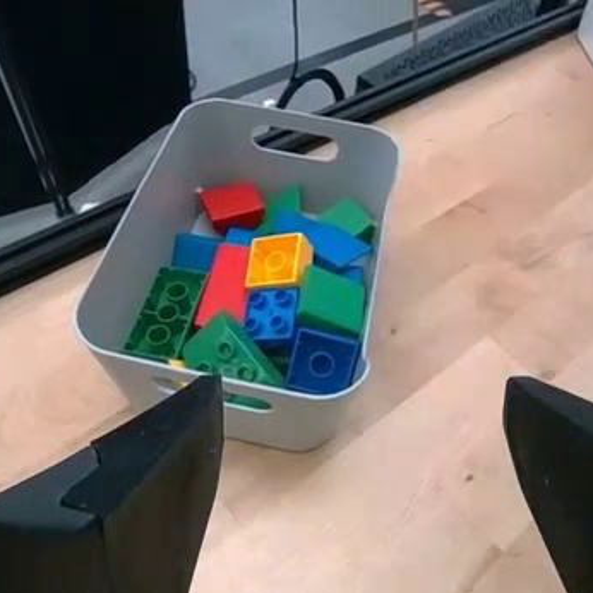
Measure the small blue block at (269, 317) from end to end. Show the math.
Physical size: about 3.4 cm
Edge pixels: (267, 348), (272, 290)
Size in the image = sqrt((272 - 267)^2 + (348 - 290)^2) = 58 px
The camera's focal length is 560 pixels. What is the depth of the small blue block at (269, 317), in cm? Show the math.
Distance = focal length * physical size / size in the image = 560 * 3.4 / 58 = 32.8 cm
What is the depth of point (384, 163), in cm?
35.3
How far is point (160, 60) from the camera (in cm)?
158.1
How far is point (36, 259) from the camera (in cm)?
35.8
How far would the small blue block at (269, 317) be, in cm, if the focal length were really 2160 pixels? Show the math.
Distance = focal length * physical size / size in the image = 2160 * 3.4 / 58 = 126.6 cm
